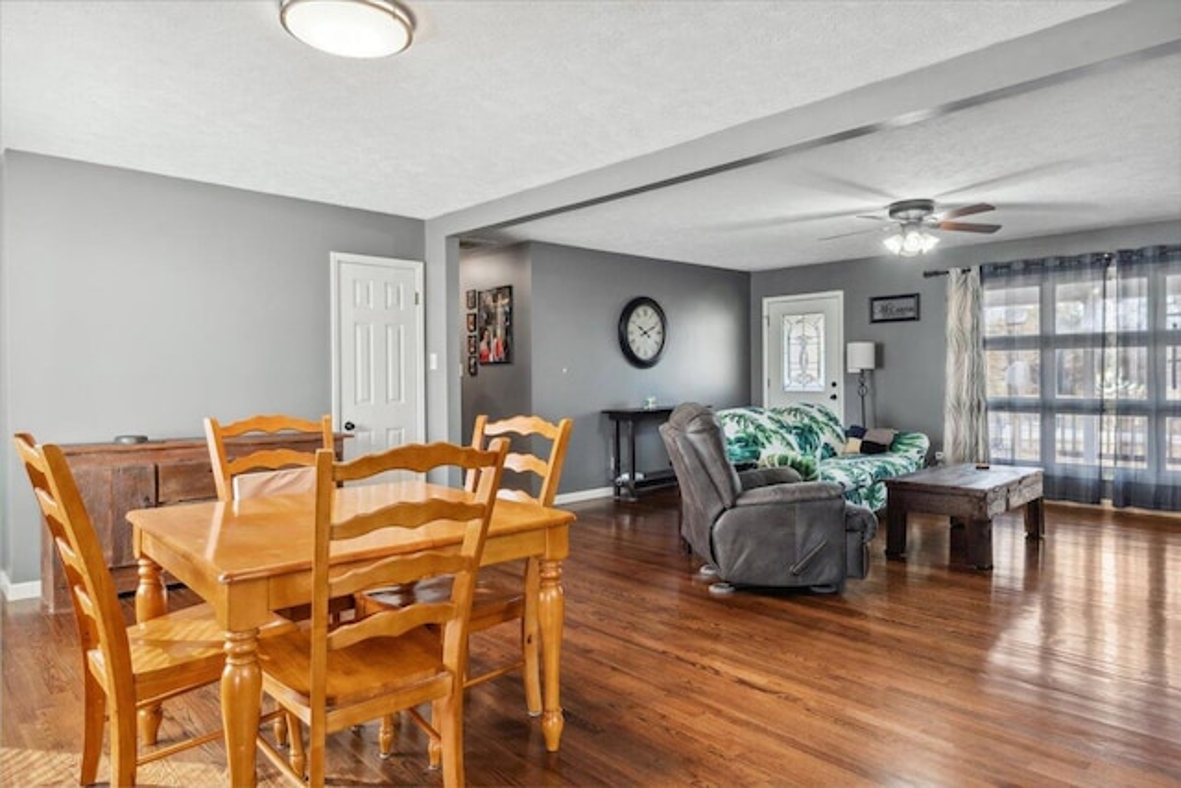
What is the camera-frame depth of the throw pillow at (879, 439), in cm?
651.2
